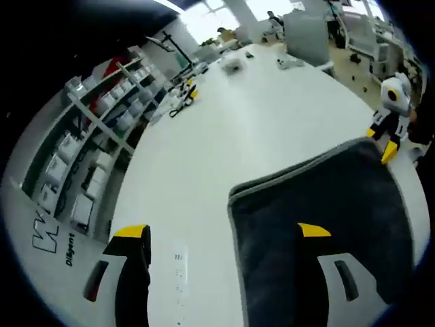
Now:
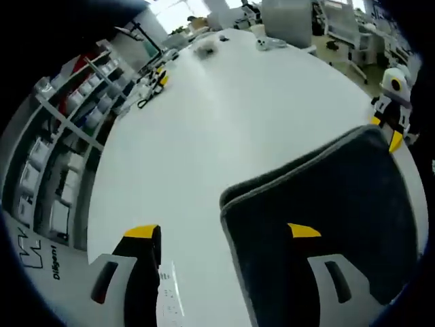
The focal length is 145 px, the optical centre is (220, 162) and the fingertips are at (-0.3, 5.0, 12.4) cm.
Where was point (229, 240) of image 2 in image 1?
[233, 231]
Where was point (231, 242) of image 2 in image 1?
[234, 233]
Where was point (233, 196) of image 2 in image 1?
[239, 192]
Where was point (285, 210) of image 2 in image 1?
[292, 209]
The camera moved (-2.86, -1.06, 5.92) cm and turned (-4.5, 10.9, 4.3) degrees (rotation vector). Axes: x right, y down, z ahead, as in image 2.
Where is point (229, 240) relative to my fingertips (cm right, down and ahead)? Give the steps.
Same point in image 1: (233, 231)
Lens distortion: too large to triangulate
Estimated depth ≈ 19.1 cm
Right of the camera ≈ 1.3 cm
Down from the camera ≈ 11.5 cm
From the fingertips = (right, down, depth) - fingertips = (1.3, 11.5, 19.1) - (-0.3, 5.0, 12.4) = (1.6, 6.5, 6.7) cm
Would closing now pinch that exact spot? no
